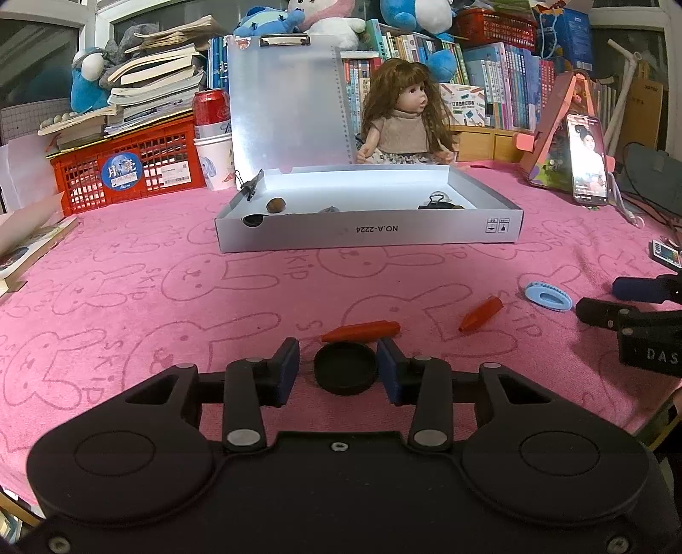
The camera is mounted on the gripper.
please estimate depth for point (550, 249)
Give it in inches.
11.2in
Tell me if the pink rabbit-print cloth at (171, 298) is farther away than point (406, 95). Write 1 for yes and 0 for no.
0
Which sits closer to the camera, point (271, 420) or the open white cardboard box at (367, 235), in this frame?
Point (271, 420)
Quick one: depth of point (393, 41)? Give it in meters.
0.572m
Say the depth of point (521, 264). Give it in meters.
0.259m
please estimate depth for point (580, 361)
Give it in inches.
5.9in
